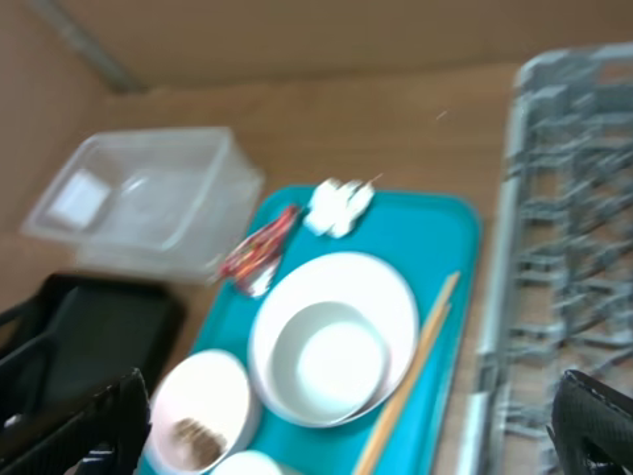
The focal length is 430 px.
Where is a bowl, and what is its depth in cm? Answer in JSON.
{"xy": [330, 355], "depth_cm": 45.9}
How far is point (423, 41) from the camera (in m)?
0.618
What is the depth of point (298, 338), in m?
0.456
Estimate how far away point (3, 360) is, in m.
0.316
